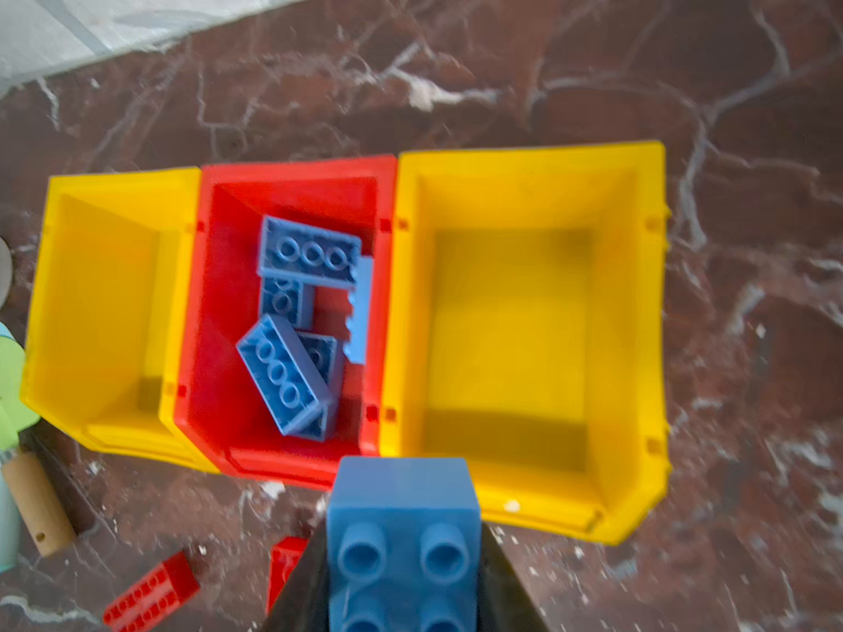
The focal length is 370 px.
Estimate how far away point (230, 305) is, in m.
0.235
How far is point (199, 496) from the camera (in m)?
0.289
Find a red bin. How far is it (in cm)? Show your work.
Location: (285, 166)
Opposite edges: (271, 479), (295, 162)
Size in the image = sqrt((295 - 271)**2 + (479 - 162)**2) = 318 px
Physical size ~ 18.4 cm
Depth = focal length * physical size / size in the image = 370 * 18.4 / 318 = 21.4 cm
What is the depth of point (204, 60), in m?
0.326
